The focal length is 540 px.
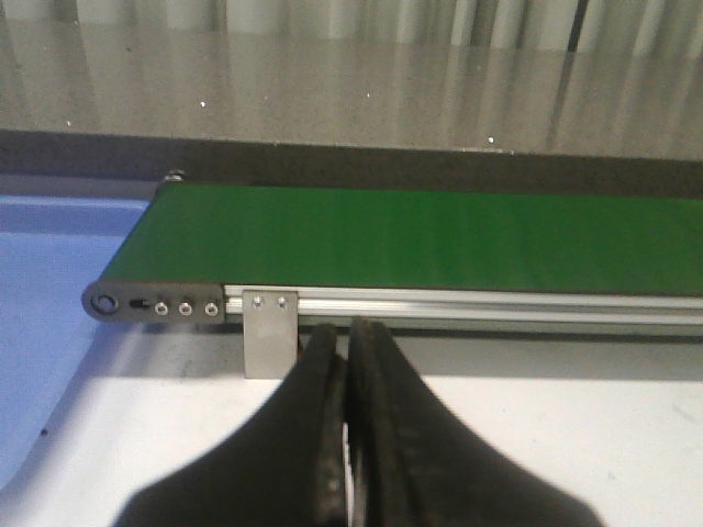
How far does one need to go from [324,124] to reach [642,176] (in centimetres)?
30.8

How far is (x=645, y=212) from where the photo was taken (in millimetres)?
448

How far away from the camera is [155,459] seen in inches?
11.62

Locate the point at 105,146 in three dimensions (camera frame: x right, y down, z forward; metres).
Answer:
(-0.220, -0.083, 0.485)

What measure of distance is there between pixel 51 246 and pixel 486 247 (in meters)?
0.380

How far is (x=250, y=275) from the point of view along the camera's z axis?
1.108 feet

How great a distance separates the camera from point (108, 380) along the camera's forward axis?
13.56 inches

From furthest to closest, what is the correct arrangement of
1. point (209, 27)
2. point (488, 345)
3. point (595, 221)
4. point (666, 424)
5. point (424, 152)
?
point (209, 27)
point (424, 152)
point (595, 221)
point (488, 345)
point (666, 424)

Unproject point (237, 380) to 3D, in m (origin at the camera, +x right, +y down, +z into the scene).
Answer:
(-0.075, 0.092, 0.352)

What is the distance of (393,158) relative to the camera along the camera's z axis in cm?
49.9

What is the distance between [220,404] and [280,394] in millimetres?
269

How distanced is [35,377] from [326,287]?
0.194m

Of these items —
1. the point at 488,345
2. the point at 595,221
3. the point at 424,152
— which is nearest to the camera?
the point at 488,345

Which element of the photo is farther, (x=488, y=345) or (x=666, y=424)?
(x=488, y=345)

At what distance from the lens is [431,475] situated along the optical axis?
6.3 cm

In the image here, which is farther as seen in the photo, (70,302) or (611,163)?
(611,163)

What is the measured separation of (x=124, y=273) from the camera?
0.330 metres

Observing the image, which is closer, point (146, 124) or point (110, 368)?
point (110, 368)

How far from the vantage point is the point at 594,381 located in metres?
0.371

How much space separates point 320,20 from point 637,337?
2.829 ft

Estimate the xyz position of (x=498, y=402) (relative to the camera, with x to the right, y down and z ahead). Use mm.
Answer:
(94, 105, 348)

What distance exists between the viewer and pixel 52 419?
29.1cm

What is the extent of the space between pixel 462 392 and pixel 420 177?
222 millimetres
